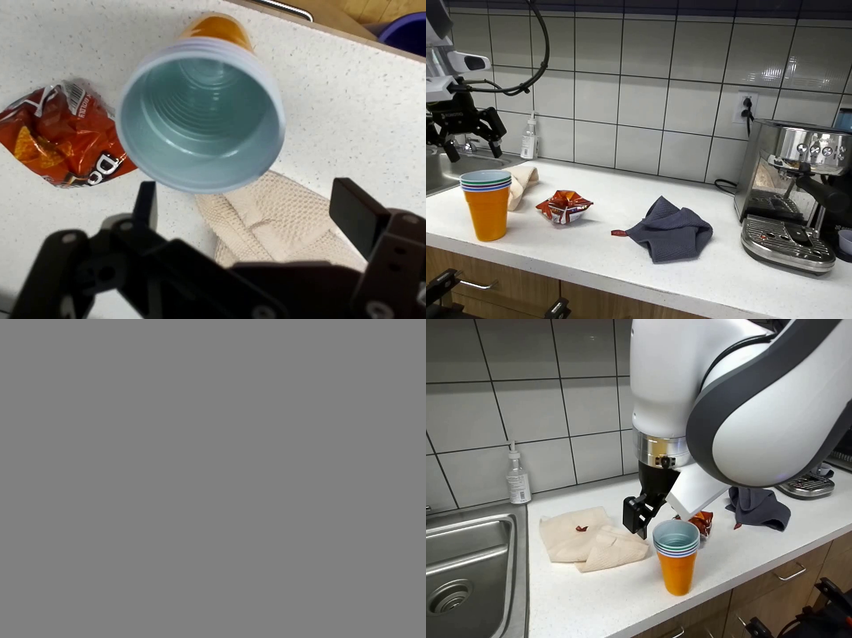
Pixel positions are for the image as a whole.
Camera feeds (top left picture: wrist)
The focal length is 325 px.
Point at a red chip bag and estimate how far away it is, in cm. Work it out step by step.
Position in the image: (60, 137)
Edge pixels: (30, 93), (77, 186)
Apparent size = √((77 - 30)² + (186 - 93)²) = 104 px
True size ≈ 9.6 cm
Depth = focal length · true size / apparent size = 325 · 9.6 / 104 = 30.0 cm
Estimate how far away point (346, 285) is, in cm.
8.7
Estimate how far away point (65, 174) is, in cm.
30.4
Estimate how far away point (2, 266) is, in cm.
55.0
